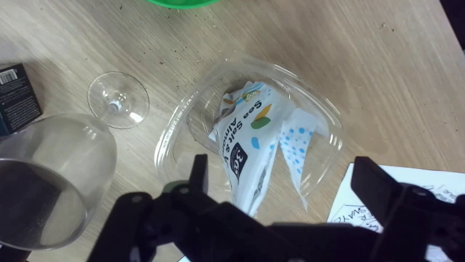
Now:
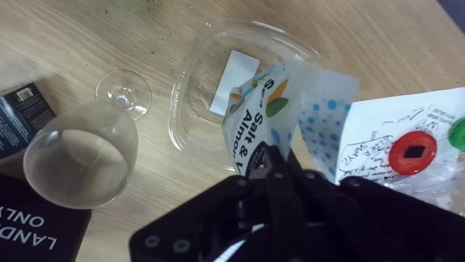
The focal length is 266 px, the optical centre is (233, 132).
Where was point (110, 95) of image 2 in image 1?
[105, 95]
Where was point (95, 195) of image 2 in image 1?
[42, 237]
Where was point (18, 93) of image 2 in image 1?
[0, 74]
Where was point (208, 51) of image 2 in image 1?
[222, 76]
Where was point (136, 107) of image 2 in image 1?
[130, 115]
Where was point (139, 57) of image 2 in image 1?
[146, 64]
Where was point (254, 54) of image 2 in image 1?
hidden
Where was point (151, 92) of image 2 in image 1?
[149, 104]
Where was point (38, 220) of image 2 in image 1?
out of view
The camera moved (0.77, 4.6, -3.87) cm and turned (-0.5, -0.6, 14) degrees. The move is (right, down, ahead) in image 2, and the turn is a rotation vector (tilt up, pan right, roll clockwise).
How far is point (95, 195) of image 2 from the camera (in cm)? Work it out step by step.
Same point in image 1: (42, 237)
Lens distortion: small
With the camera's turn undone = (42, 237) rotated by (0.5, 0.6, -14) degrees = (77, 276)
Disparity in y = 276 - 195 = 81 px
Pixels from centre = 276 - 132 = 144 px
Depth = (focal length × move down - pixels from centre × move ahead) / disparity = (266 × 4.6 - 144 × (-3.87)) / 81 = (1223.6 - (-557.28)) / 81 = 1780.88 / 81 = 22.0 cm
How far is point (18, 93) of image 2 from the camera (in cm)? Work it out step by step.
Same point in image 1: (0, 74)
Lens distortion: small
With the camera's turn undone = (0, 74) rotated by (0.5, 0.6, -14) degrees = (-3, 129)
Disparity in y = 129 - 93 = 36 px
Pixels from centre = 129 - 132 = -3 px
Depth = (focal length × move down - pixels from centre × move ahead) / disparity = (266 × 4.6 - (-3) × (-3.87)) / 36 = (1223.6 - 11.61) / 36 = 1211.99 / 36 = 33.7 cm
